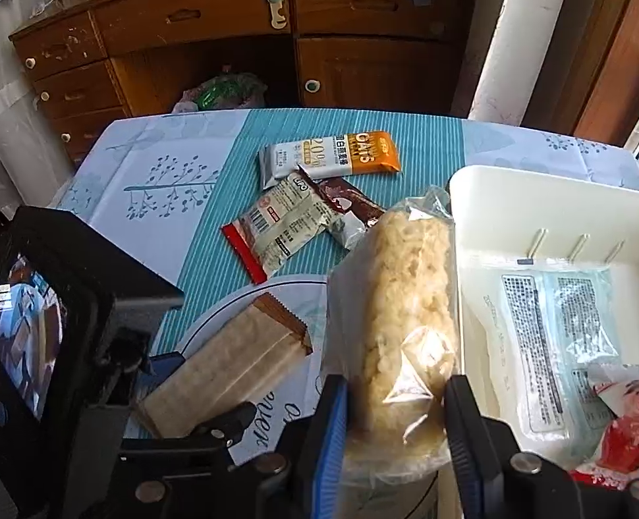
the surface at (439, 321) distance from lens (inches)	4.7
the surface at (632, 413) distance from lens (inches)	6.1
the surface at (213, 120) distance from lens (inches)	16.9
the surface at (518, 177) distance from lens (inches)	9.1
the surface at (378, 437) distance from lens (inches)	4.2
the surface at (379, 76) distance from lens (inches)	32.1
